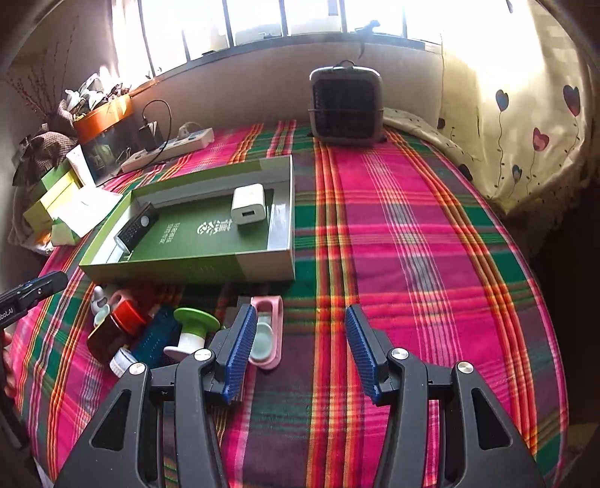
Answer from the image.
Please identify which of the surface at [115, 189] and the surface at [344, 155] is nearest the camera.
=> the surface at [344, 155]
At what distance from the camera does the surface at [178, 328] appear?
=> ~5.7 inches
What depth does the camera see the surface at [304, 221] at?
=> ~8.8 inches
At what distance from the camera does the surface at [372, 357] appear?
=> ~3.0 inches
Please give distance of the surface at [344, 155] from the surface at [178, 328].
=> ~12.0 inches
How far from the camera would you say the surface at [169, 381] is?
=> ~2.5 inches
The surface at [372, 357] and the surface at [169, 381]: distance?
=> ~2.9 inches
